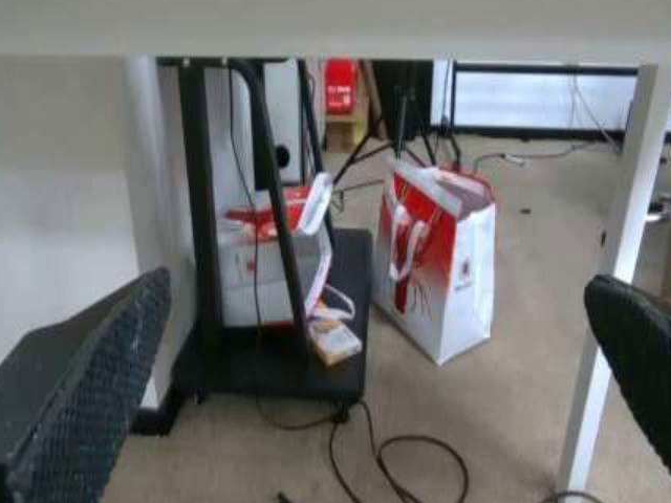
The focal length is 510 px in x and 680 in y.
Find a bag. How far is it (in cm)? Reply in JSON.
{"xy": [434, 249], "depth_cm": 116.7}
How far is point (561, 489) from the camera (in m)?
0.884
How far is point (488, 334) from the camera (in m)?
1.317
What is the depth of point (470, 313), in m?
1.238
